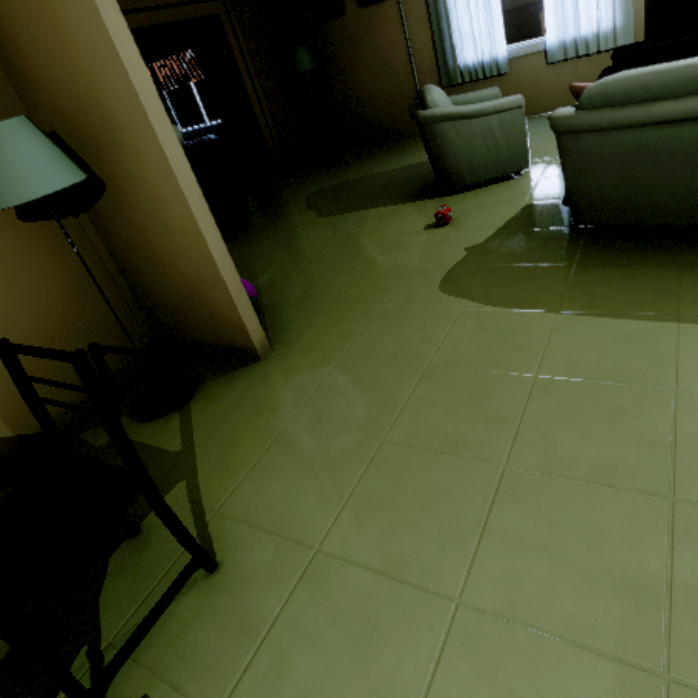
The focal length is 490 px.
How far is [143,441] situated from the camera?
8.32ft

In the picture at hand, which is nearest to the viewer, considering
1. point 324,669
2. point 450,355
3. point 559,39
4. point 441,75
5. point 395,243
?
point 324,669

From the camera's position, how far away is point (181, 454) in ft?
7.72

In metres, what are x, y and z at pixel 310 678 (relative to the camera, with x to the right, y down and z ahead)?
(-0.10, 0.88, 1.40)

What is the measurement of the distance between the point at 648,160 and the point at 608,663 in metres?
2.31

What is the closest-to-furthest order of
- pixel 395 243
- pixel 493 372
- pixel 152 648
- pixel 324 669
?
pixel 324 669 → pixel 152 648 → pixel 493 372 → pixel 395 243

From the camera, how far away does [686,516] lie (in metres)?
1.42

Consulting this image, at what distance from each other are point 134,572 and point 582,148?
2.90m

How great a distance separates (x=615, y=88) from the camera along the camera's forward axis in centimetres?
237

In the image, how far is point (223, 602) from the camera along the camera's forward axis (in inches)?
65.6

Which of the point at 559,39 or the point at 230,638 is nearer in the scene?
the point at 230,638

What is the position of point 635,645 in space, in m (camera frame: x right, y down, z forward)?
(0.70, 0.71, 1.22)

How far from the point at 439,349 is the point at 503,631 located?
1.32 meters

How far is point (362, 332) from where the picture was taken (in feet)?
9.10

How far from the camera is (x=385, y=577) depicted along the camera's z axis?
1.56 metres

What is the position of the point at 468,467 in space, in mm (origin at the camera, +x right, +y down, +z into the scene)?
(437, 419, 1798)

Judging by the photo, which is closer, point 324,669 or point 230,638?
point 324,669

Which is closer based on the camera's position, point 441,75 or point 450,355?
point 450,355

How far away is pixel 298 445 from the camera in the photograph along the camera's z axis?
2.16 meters

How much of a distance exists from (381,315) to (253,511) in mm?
1356

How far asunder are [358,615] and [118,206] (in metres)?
2.30

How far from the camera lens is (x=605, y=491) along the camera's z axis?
156cm

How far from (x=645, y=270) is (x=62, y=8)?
2.96m
